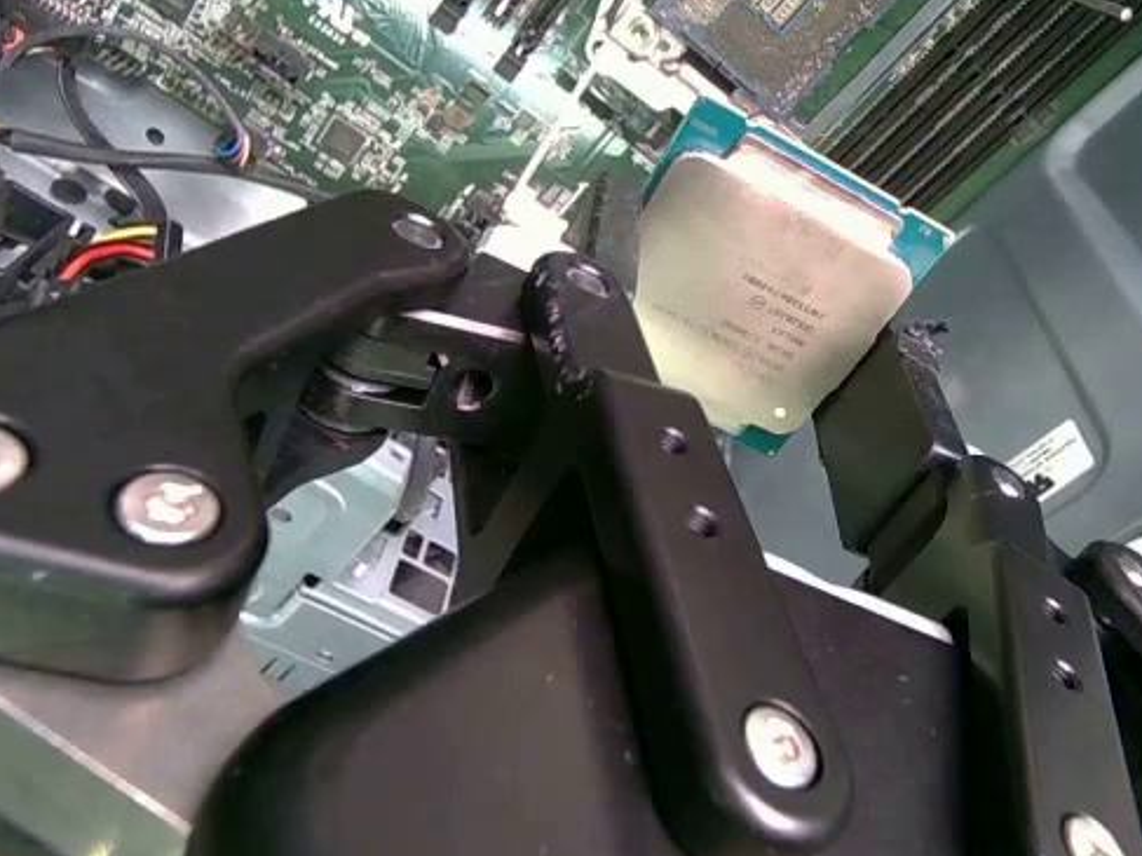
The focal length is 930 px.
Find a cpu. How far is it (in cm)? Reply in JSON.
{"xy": [772, 294], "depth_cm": 14.8}
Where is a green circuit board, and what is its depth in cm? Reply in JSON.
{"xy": [294, 1], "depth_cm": 26.1}
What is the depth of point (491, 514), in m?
0.109
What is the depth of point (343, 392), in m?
0.102
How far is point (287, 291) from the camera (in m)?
0.086
